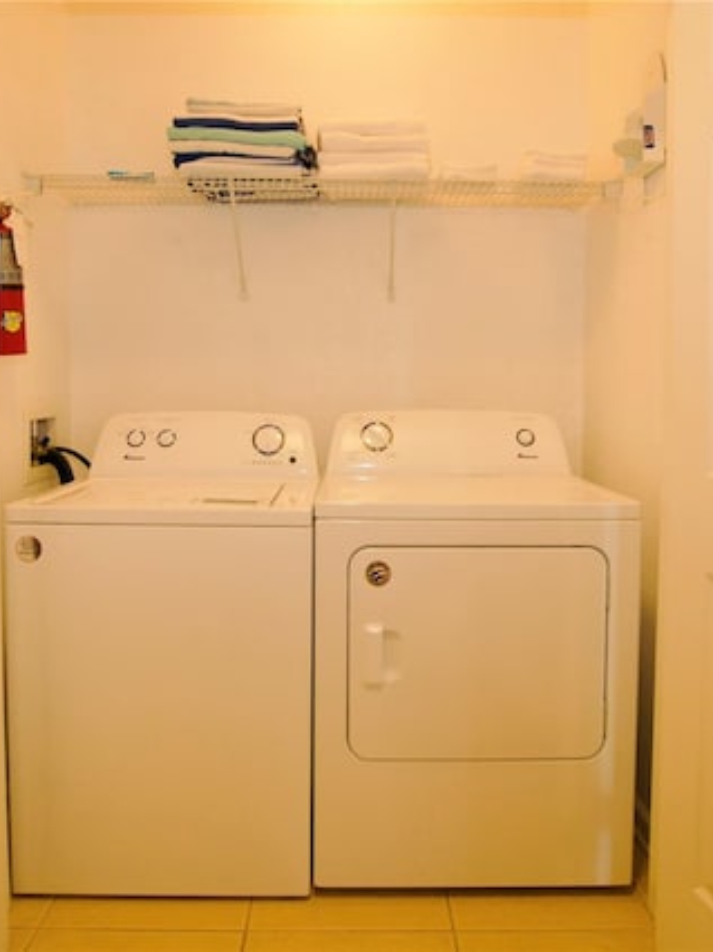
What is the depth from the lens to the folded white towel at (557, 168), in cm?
204.1
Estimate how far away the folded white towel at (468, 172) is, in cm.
202.7
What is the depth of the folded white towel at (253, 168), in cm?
194.9
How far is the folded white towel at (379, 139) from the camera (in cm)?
196.8
